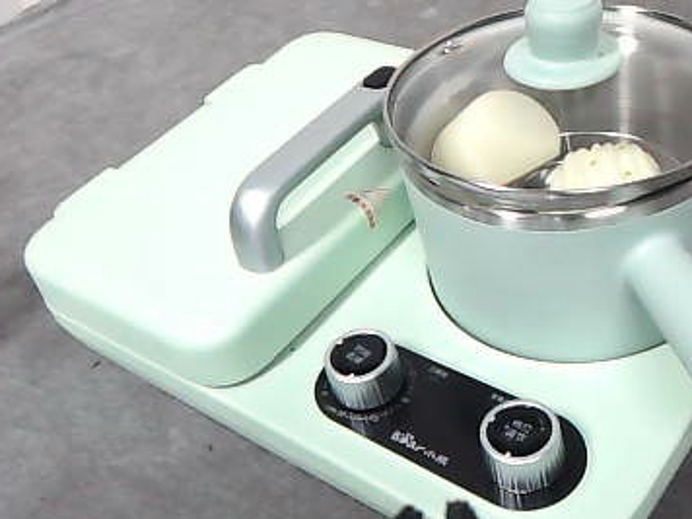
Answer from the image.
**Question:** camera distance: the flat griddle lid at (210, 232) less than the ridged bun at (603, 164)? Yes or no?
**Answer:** no

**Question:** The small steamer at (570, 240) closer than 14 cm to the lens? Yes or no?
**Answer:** no

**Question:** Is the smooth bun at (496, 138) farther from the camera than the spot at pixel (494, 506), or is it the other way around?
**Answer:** smooth bun at (496, 138)

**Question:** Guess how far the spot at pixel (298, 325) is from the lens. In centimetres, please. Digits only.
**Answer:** 43.1

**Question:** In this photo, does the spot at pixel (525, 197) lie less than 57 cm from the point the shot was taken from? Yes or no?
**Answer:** yes

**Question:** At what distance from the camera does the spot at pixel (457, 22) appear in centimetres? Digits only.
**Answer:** 75.1

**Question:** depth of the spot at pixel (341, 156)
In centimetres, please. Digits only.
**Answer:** 45.9

